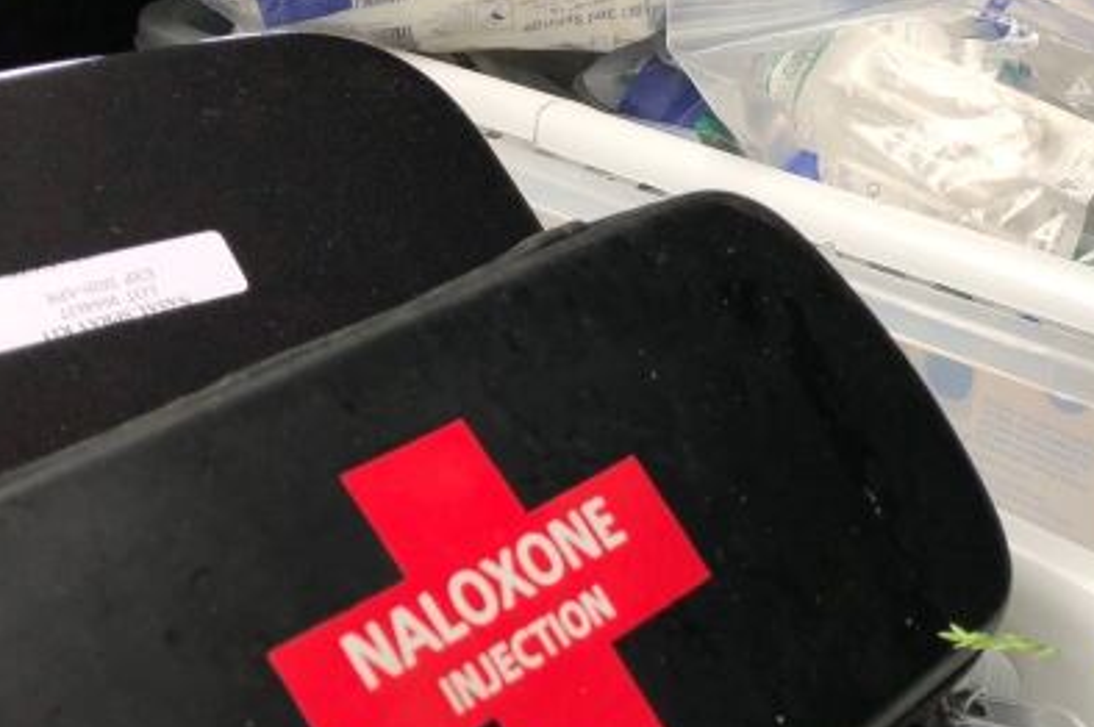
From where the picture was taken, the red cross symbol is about 34.5 cm away.
